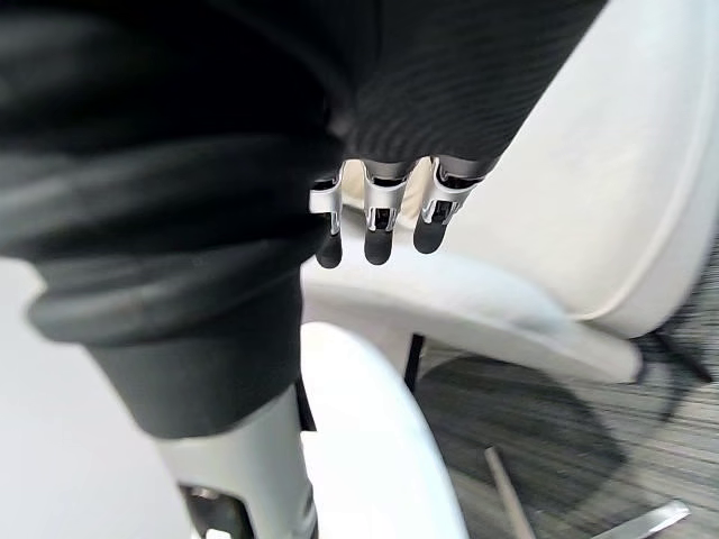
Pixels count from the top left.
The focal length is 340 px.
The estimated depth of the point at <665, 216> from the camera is twelve inches.
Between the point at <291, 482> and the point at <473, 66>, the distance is four inches.
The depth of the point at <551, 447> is twenty-five inches.
